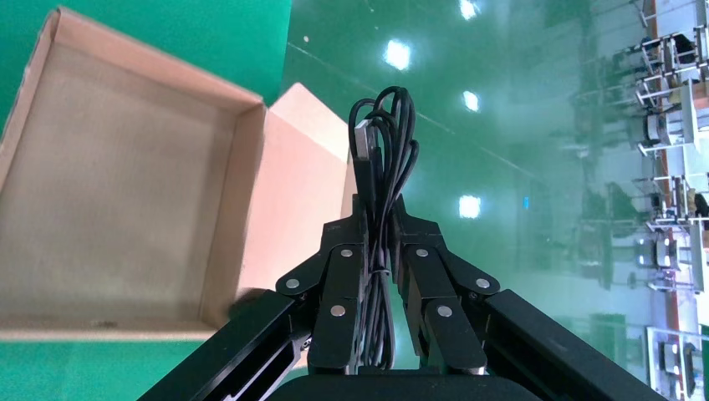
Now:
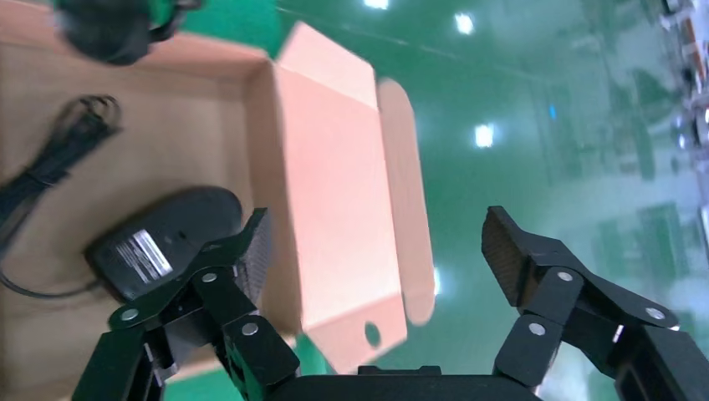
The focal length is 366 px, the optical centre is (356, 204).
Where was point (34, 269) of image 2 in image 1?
[20, 223]
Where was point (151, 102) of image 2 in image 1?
[158, 114]
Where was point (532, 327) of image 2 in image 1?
on the gripper
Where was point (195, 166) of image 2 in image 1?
[177, 173]
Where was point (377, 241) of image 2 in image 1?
hidden
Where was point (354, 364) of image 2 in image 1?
hidden
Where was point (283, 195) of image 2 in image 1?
[243, 214]
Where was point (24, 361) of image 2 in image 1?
out of view
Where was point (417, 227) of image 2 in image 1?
hidden
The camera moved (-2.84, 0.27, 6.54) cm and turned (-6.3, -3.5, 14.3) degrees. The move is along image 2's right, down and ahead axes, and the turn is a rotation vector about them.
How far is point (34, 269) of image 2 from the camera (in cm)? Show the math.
In image 1: (20, 223)
Lens distortion: small
With the camera's turn undone = (20, 223) rotated by (6.3, 3.5, -14.3) degrees = (71, 258)
Disparity in x = 71 - 34 = 37 px
Pixels from centre = 71 - 356 = -285 px
Depth = (focal length × move right - pixels from centre × move ahead) / disparity = (366 × (-2.84) - (-285) × 6.54) / 37 = (-1039.44 - (-1863.9)) / 37 = 824.46 / 37 = 22.3 cm
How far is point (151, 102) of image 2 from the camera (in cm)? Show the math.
In image 1: (158, 114)
Lens distortion: small
With the camera's turn undone = (158, 114) rotated by (6.3, 3.5, -14.3) degrees = (161, 124)
Disparity in y = 124 - 102 = 22 px
Pixels from centre = 124 - 204 = -80 px
Depth = (focal length × move down - pixels from centre × move ahead) / disparity = (366 × 0.27 - (-80) × 6.54) / 22 = (98.82 - (-523.2)) / 22 = 622.02 / 22 = 28.3 cm
